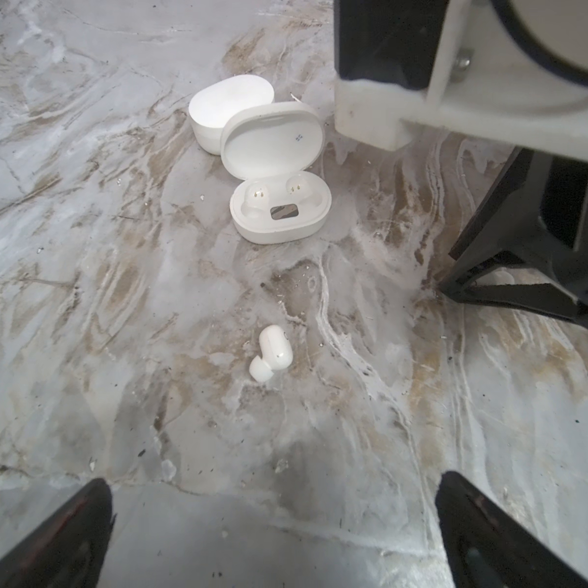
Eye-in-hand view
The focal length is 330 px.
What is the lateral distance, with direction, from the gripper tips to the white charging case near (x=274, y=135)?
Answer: 0.3 cm right
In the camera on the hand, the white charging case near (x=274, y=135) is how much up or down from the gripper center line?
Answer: 8.6 cm up
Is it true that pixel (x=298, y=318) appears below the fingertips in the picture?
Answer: no
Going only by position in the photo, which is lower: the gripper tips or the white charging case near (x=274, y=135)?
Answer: the gripper tips
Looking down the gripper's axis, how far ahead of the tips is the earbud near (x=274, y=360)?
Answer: 7.1 cm
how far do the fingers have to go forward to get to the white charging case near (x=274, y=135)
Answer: 14.6 cm
